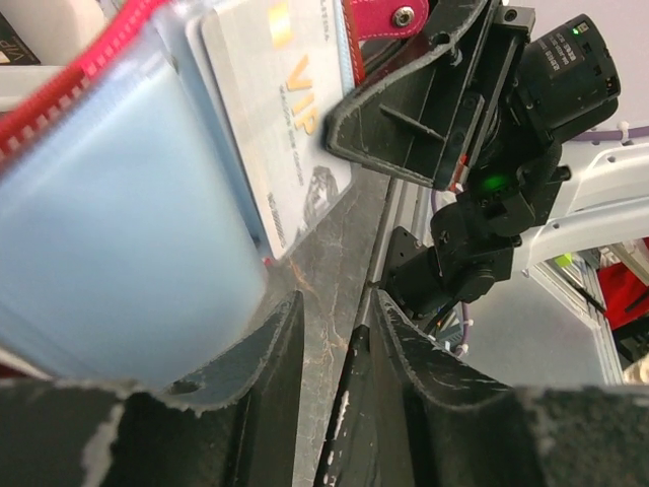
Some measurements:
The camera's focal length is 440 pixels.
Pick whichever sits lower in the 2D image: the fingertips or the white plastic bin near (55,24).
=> the fingertips
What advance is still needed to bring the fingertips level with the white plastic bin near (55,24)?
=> 0.262m
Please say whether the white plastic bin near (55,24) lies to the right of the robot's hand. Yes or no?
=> no
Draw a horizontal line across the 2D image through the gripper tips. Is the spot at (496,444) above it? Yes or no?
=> no
